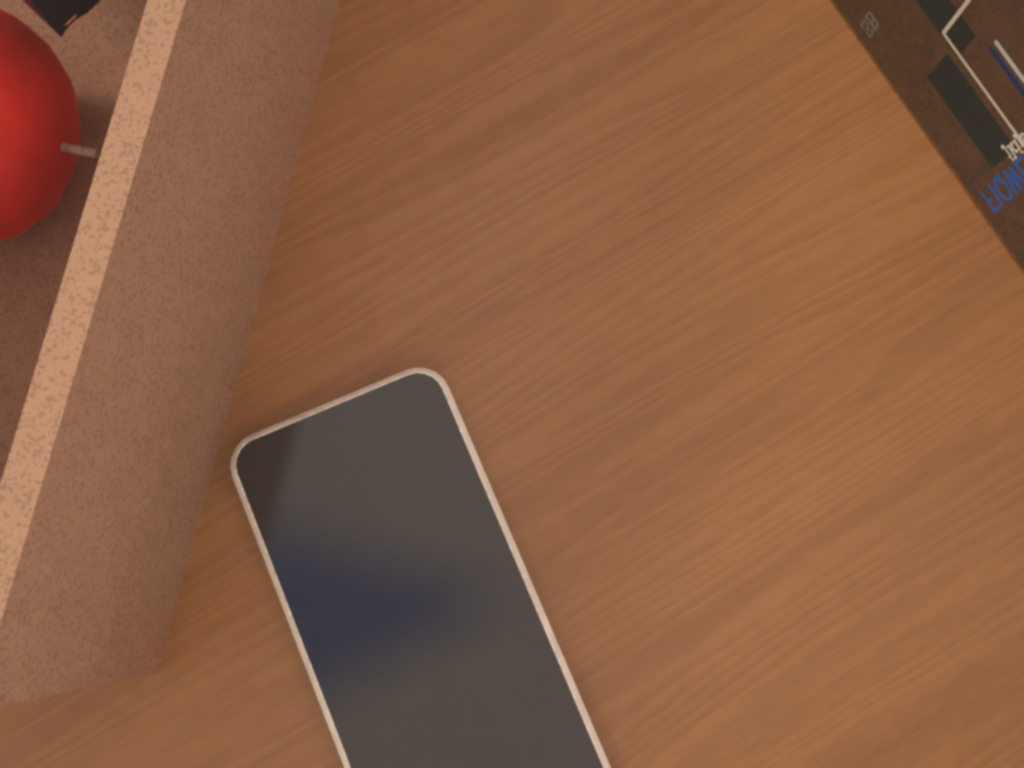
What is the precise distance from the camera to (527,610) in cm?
33.8

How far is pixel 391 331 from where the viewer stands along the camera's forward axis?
36.1 centimetres

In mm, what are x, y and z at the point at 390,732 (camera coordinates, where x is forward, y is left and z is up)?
(331, 35, -101)

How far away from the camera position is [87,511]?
0.259 metres

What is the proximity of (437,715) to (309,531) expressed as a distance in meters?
0.066

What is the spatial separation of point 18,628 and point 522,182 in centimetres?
20.7

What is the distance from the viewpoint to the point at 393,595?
13.31 inches

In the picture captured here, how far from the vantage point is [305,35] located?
0.351m

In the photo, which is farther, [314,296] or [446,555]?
[314,296]

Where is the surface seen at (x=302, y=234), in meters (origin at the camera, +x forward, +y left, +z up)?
(0.367, 0.067, 0.048)

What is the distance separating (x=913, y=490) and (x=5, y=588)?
0.844ft

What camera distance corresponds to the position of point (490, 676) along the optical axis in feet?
1.096

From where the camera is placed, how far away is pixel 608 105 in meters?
0.376

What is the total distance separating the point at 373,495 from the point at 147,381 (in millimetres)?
87

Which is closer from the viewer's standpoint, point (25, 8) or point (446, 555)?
point (446, 555)

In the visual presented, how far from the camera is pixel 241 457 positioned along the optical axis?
0.346 meters

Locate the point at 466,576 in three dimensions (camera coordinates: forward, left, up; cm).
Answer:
(33.9, 1.4, -5.7)

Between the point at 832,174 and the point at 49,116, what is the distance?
24.0cm

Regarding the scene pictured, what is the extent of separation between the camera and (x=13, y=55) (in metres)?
0.313

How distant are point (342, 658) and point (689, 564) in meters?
0.108

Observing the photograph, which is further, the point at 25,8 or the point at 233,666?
the point at 25,8
